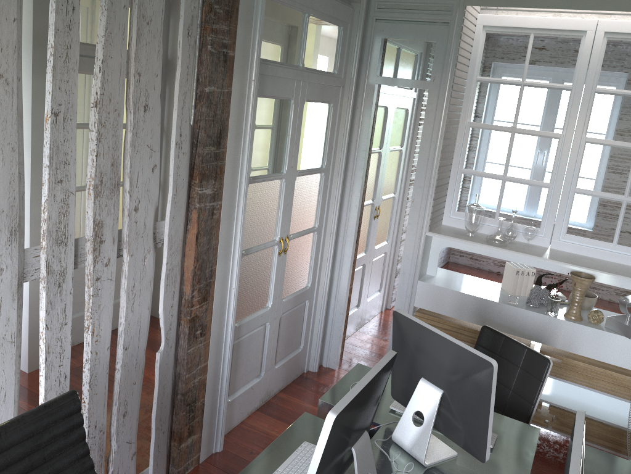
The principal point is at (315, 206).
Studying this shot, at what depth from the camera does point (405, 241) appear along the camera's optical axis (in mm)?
3750

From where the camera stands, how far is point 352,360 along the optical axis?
14.2 ft

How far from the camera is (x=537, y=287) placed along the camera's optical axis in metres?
3.54

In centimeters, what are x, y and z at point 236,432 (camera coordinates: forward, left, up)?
(325, 47, -135)

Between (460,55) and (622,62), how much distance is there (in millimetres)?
959

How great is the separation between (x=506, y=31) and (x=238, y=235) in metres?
2.25

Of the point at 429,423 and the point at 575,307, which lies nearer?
the point at 429,423

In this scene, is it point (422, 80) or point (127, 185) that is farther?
point (422, 80)

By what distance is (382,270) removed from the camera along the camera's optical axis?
521 cm

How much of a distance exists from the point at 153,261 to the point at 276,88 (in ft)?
3.82

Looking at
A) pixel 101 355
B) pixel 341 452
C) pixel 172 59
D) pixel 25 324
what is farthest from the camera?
pixel 172 59

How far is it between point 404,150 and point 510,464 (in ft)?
10.9

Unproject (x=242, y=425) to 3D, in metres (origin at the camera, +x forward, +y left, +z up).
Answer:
(3.33, 0.45, -1.34)

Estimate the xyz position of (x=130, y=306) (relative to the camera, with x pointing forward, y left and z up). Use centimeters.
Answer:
(231, 78, -42)

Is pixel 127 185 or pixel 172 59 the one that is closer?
pixel 127 185

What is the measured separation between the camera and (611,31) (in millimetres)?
3309

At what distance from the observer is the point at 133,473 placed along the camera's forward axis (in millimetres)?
2548

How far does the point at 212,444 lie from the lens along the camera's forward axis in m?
3.03

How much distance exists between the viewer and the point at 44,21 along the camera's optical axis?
3.21 meters

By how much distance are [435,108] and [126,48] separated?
2.12m

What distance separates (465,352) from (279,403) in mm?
2022

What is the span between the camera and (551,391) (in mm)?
3570

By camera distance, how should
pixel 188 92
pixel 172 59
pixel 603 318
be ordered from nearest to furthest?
pixel 188 92 → pixel 603 318 → pixel 172 59
